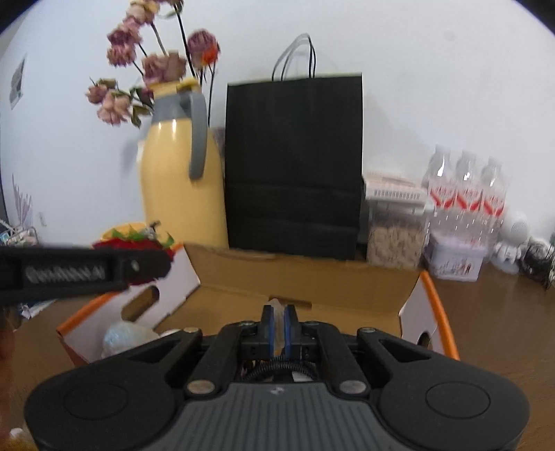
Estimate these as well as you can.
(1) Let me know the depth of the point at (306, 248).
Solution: approx. 469 millimeters
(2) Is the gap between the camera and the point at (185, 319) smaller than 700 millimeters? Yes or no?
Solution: yes
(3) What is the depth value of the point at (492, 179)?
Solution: approx. 374 millimeters
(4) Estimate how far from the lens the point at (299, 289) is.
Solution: approx. 328 millimeters
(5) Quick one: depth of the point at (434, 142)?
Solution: approx. 421 millimeters
